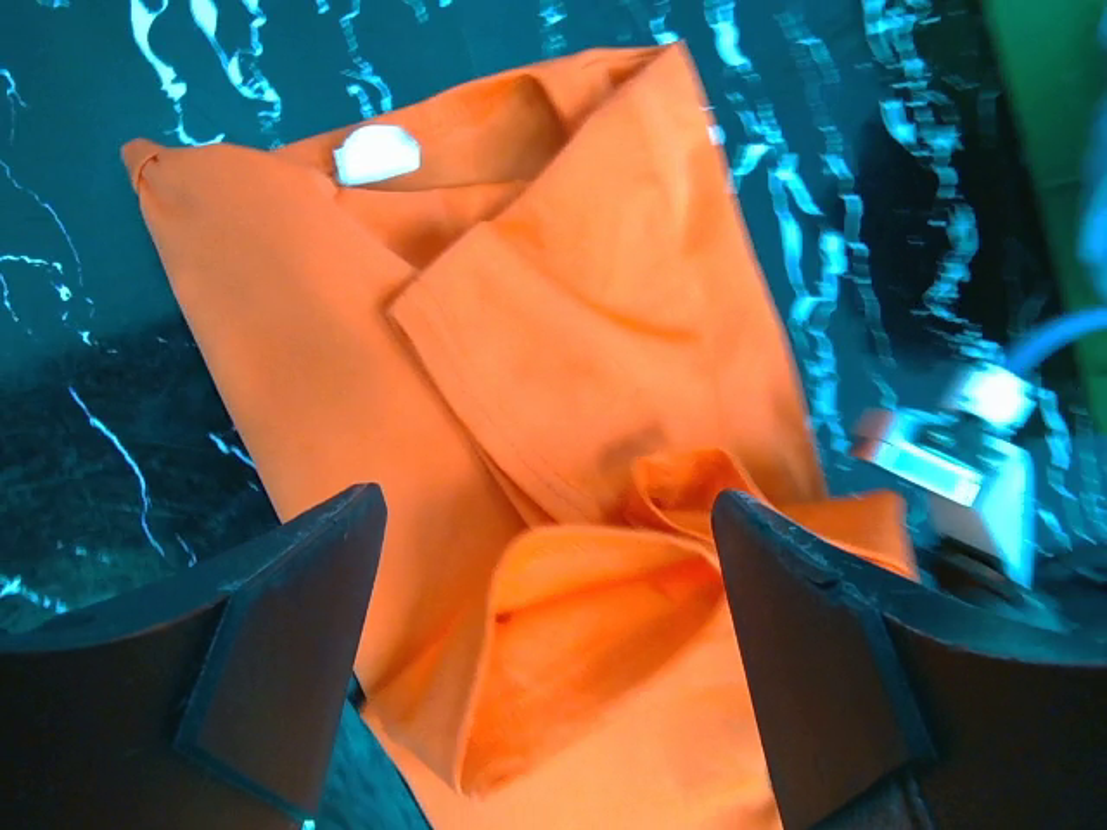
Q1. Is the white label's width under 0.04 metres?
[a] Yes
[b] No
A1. [a] Yes

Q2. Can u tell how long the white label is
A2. 0.029 metres.

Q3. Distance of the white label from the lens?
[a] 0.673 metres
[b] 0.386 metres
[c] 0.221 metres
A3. [c] 0.221 metres

